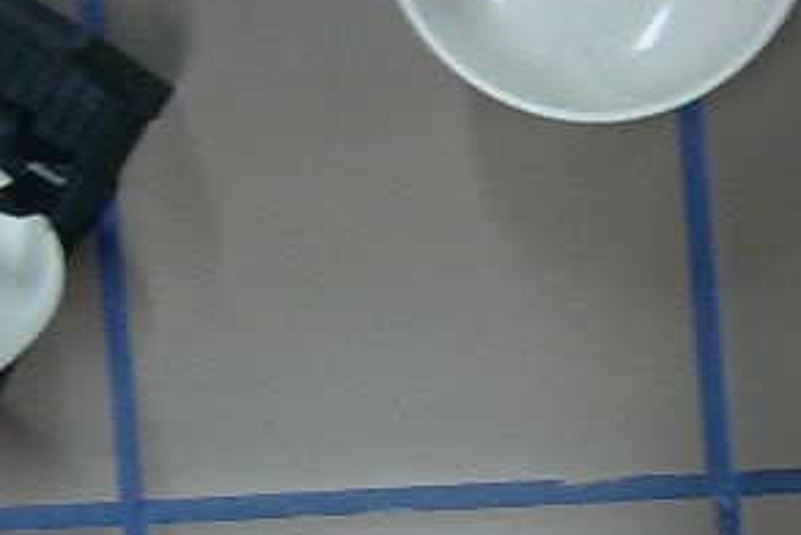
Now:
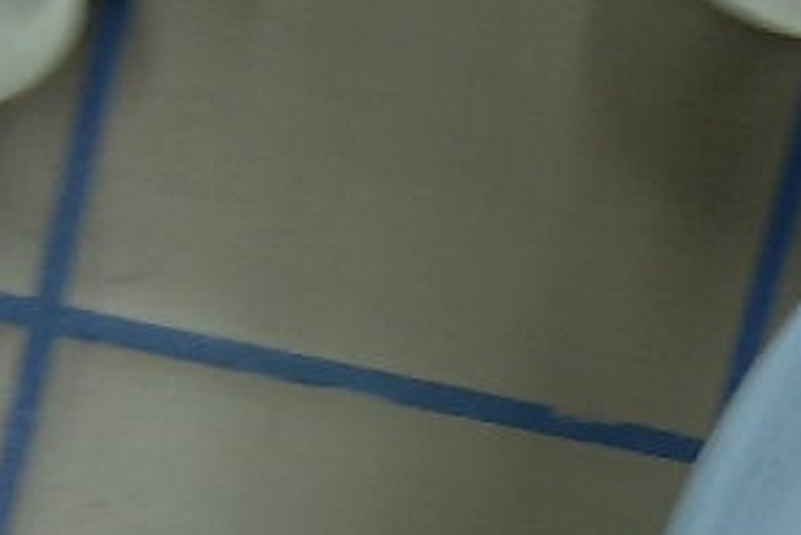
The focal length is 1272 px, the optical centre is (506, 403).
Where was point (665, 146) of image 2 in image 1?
[591, 235]
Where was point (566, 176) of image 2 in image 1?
[514, 284]
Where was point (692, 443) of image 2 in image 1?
[688, 479]
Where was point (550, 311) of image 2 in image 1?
[531, 399]
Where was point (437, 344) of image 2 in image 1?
[445, 452]
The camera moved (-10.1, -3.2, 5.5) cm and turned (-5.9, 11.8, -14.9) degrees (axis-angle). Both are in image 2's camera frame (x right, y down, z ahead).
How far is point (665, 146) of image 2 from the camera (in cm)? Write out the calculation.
Same point in image 1: (591, 235)
Lens distortion: small
Without the rotation = (591, 235) rotated by (5.9, -11.8, 14.9) degrees = (389, 93)
Shift in x = 389 - 665 = -276 px
Pixels from centre = 389 - 506 = -117 px
Depth = (focal length · move right - pixels from centre · move ahead) / shift = (1272 · (-10.1) - (-117) · 5.5) / (-276) = (-12847.2 - (-643.5)) / (-276) = -12203.7 / (-276) = 44.2 cm
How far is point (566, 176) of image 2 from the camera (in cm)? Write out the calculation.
Same point in image 1: (514, 284)
Lens distortion: small
Without the rotation = (514, 284) rotated by (5.9, -11.8, 14.9) degrees = (299, 119)
Shift in x = 299 - 566 = -267 px
Pixels from centre = 299 - 506 = -207 px
Depth = (focal length · move right - pixels from centre · move ahead) / shift = (1272 · (-10.1) - (-207) · 5.5) / (-267) = (-12847.2 - (-1138.5)) / (-267) = -11708.7 / (-267) = 43.9 cm
